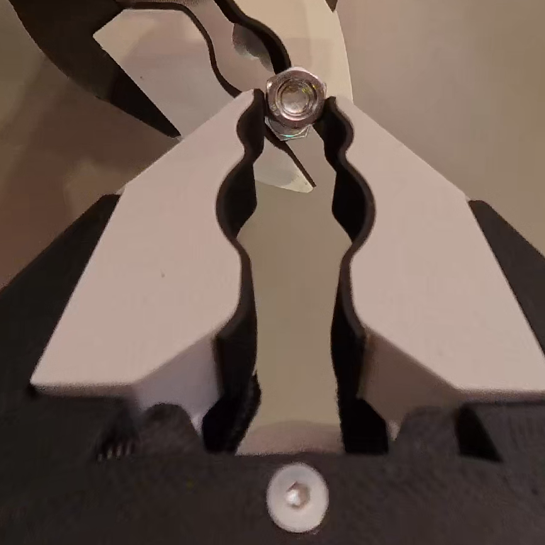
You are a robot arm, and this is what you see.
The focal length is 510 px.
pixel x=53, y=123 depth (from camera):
10.3 inches
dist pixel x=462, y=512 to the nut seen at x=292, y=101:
4.3 inches
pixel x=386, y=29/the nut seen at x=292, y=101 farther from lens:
Pixel x=386, y=29
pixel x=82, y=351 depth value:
2.9 inches
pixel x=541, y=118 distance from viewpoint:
11.0 inches
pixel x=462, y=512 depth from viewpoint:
2.2 inches
